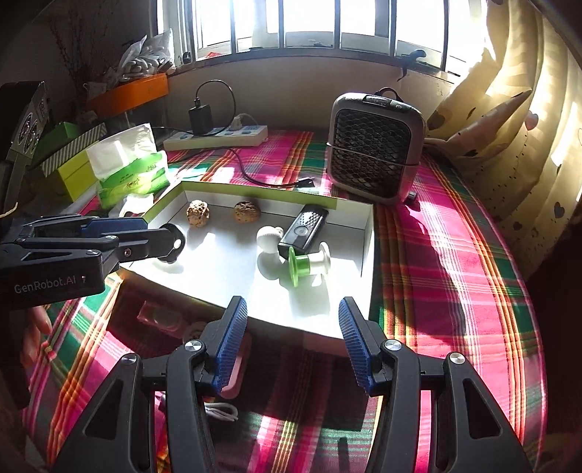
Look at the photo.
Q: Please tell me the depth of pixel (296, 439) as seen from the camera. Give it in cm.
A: 10.3 cm
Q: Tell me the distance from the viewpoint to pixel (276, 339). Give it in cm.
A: 14.9 cm
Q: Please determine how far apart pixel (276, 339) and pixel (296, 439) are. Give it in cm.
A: 7.5 cm
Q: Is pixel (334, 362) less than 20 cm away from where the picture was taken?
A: Yes
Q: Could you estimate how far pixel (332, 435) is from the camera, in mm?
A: 103 mm
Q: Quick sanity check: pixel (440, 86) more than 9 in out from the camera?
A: Yes
